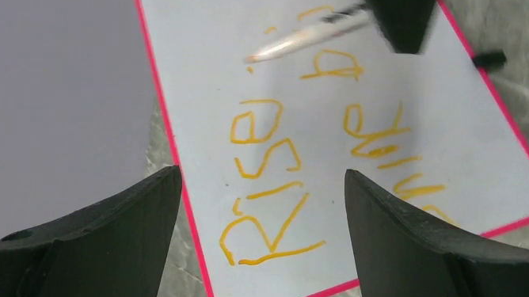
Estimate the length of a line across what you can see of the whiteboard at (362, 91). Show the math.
Physical size ~ 29.1 cm
Edge pixels: (171, 139), (472, 65)
Apparent size = sqrt((472 - 171)**2 + (139 - 65)**2) = 310 px
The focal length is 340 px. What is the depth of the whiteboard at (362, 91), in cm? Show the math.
Distance from the camera = focal length * physical size / apparent size = 340 * 29.1 / 310 = 31.9 cm
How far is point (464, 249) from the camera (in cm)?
6.8
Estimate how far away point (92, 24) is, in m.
0.557
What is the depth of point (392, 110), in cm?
31.1
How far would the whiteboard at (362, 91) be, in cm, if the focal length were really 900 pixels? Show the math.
Distance from the camera = focal length * physical size / apparent size = 900 * 29.1 / 310 = 84.5 cm
